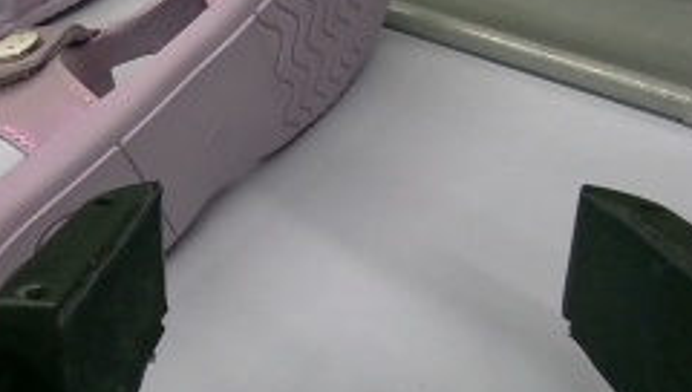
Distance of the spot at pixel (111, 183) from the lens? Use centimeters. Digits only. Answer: 15
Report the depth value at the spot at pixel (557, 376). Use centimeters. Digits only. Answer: 15
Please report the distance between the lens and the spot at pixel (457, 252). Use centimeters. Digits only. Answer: 18
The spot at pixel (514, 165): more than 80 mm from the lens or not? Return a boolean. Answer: True
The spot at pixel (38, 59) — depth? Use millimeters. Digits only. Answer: 151
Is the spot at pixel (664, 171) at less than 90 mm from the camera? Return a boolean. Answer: False
